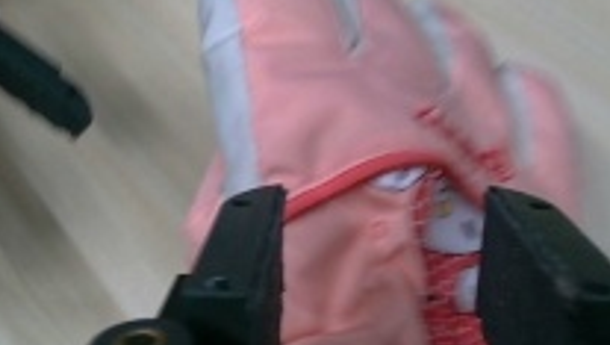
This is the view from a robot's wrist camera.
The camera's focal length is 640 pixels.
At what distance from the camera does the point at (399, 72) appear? 201 millimetres
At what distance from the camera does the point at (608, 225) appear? 211 millimetres
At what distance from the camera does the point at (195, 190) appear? 244 millimetres
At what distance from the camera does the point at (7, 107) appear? 281 millimetres
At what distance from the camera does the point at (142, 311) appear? 224 millimetres
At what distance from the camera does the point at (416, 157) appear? 174 millimetres
